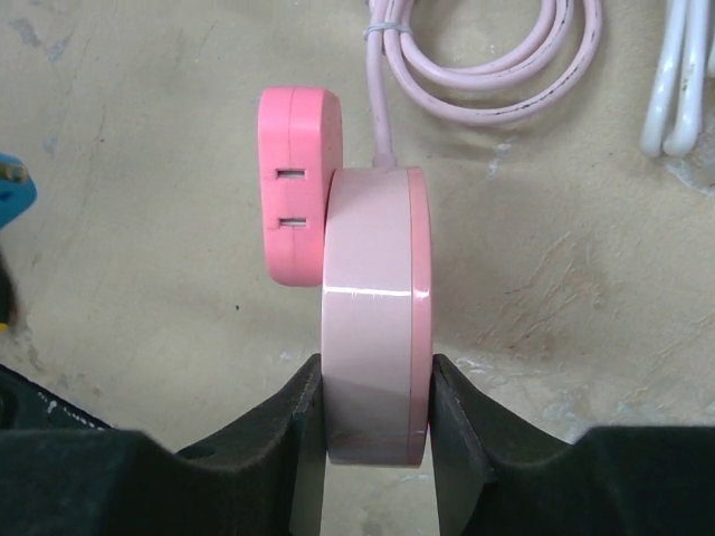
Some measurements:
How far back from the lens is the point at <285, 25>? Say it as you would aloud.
twenty-nine centimetres
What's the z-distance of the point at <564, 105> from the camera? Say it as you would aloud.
twenty-two centimetres
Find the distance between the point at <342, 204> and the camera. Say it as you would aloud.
thirteen centimetres
